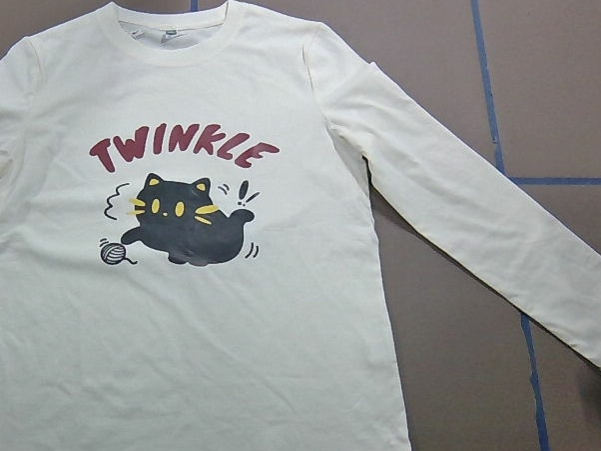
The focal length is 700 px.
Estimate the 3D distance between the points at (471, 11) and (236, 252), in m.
0.51
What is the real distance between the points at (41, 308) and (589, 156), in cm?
73.6
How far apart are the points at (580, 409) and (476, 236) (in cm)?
23.3
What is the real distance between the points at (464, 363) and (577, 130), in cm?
37.1
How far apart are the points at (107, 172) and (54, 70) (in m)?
0.17
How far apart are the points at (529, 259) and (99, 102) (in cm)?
58.8
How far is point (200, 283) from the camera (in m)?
0.85
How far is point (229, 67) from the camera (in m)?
0.96
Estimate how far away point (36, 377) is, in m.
0.81
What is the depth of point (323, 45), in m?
0.97
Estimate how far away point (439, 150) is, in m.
0.92
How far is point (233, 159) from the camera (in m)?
0.91
